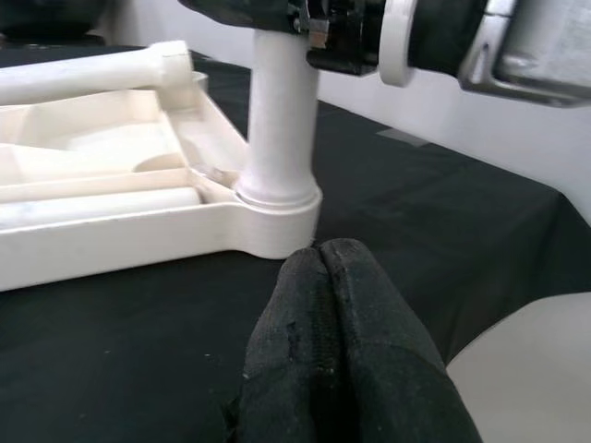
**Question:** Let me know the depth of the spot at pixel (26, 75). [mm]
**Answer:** 333 mm

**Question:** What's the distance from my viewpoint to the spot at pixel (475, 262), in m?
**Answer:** 0.289 m

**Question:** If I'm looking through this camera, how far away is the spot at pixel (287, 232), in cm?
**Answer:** 24.1 cm

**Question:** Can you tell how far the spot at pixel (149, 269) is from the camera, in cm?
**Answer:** 23.0 cm

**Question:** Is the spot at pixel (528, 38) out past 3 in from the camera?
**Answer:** yes

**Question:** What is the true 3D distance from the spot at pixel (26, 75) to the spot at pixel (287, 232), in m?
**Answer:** 0.292 m

